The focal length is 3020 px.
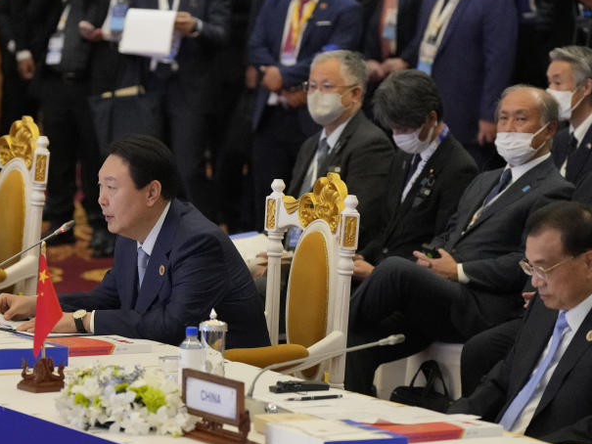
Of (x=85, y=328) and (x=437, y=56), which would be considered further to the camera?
(x=437, y=56)

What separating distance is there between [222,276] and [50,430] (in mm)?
2090

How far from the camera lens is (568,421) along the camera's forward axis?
656 cm

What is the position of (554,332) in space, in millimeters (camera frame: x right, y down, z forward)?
(579, 247, 6771)

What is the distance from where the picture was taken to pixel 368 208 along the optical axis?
10.5 metres

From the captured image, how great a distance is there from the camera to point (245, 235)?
1090 cm

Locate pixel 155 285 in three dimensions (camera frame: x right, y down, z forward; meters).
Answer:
(-0.36, 0.16, 7.70)

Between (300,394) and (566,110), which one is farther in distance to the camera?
(566,110)

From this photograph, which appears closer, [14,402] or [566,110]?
[14,402]

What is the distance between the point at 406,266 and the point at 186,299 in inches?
65.2

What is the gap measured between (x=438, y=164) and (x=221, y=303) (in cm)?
263

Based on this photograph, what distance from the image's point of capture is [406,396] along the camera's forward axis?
29.8ft

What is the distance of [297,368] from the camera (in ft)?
25.7

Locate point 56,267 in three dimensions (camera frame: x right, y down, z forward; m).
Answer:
(-1.11, 0.21, 13.96)

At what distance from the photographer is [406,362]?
9.62 m

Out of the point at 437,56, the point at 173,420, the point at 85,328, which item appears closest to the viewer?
the point at 173,420

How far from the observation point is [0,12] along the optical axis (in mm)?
16222

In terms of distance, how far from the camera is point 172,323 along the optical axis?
296 inches

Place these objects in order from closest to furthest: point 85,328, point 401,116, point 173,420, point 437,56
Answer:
1. point 173,420
2. point 85,328
3. point 401,116
4. point 437,56

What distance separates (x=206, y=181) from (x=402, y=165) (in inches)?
158

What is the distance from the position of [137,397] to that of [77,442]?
14cm

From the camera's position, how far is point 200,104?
14049 millimetres

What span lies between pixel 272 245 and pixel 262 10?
4.82 meters
